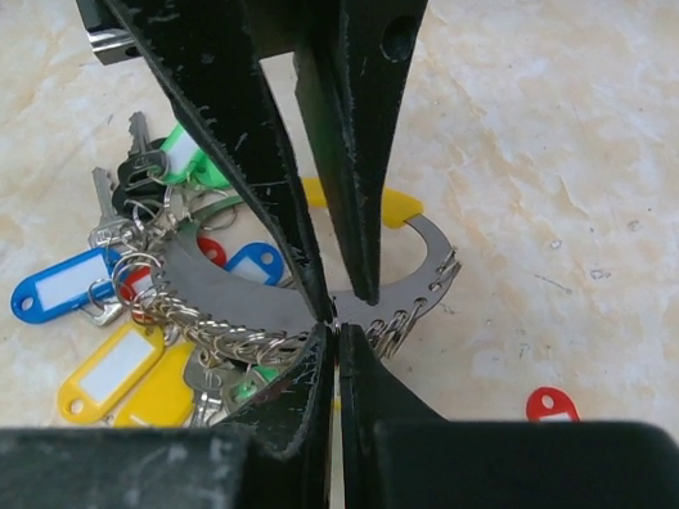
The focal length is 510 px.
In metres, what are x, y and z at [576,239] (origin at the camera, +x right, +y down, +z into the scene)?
(0.120, -0.007, 0.250)

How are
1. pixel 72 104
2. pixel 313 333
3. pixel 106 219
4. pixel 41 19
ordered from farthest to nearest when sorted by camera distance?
1. pixel 41 19
2. pixel 72 104
3. pixel 106 219
4. pixel 313 333

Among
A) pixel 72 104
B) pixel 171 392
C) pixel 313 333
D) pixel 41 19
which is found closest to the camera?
pixel 313 333

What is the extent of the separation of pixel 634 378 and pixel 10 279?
0.281 meters

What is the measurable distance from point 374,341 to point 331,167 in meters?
0.062

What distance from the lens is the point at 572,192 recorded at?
263mm

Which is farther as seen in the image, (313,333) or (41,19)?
(41,19)

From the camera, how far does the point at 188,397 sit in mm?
203

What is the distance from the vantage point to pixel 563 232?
0.827 feet

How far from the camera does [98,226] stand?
230mm

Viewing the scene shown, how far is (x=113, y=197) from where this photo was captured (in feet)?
0.761

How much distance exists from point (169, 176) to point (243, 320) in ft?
0.321

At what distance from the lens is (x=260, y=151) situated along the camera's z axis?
0.348 feet

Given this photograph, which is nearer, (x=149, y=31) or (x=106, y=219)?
(x=149, y=31)

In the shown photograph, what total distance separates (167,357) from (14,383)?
61mm

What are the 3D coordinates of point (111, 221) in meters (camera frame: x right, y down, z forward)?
(-0.102, -0.015, 0.228)

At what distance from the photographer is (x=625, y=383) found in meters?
0.219

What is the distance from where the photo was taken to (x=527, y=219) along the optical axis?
0.832ft

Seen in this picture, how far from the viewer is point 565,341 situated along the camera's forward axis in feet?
0.743

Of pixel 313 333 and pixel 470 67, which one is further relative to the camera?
pixel 470 67

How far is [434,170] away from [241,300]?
0.427ft

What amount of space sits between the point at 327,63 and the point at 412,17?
0.85 inches

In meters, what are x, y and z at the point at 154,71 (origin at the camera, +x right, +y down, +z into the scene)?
(-0.033, -0.033, 0.091)
